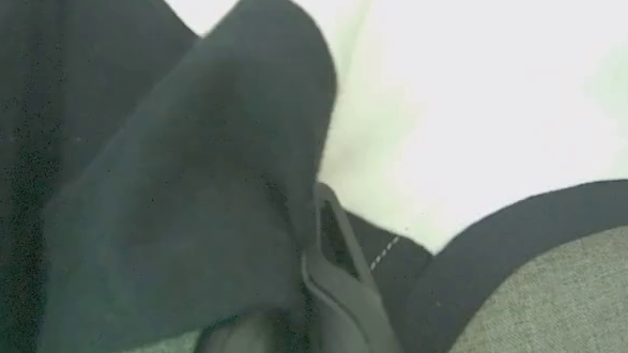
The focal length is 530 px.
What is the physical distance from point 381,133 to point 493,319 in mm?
59

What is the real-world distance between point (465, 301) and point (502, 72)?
7.3 centimetres

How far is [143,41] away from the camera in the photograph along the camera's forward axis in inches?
5.27

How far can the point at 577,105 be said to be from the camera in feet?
0.58

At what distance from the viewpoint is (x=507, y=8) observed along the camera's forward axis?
17.5 centimetres

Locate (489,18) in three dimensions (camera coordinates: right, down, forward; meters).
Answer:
(0.058, -0.052, 0.172)

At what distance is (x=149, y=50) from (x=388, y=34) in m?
0.07

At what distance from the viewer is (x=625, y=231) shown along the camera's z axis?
17.1 centimetres

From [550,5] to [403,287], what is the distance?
11.3 cm

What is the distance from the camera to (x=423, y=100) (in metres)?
0.16

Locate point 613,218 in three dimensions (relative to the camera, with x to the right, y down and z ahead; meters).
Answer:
(0.095, 0.014, 0.169)

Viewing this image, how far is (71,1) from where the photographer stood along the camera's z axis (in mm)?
129

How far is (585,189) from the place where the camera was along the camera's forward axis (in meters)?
0.17

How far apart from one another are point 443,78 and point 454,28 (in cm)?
1.9

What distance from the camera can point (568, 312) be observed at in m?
0.16

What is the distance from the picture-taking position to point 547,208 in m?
0.16

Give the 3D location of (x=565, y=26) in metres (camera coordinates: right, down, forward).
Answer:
(0.088, -0.053, 0.181)
